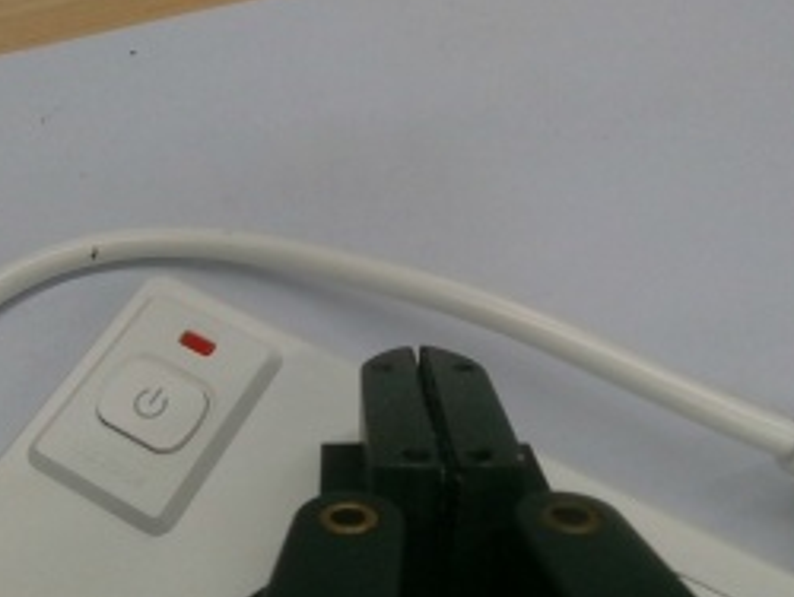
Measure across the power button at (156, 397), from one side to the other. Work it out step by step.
True size ≈ 1.4 cm
Edges: (133, 439), (172, 370)
Size in pixels = √((172 - 133)² + (439 - 370)²) = 79 px
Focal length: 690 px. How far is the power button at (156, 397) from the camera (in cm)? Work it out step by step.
Depth = focal length × true size / size in pixels = 690 × 1.4 / 79 = 12.2 cm
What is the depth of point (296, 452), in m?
0.12
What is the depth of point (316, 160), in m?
0.18
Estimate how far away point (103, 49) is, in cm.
20.2
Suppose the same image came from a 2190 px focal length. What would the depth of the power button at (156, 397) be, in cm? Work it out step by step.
Depth = focal length × true size / size in pixels = 2190 × 1.4 / 79 = 38.8 cm
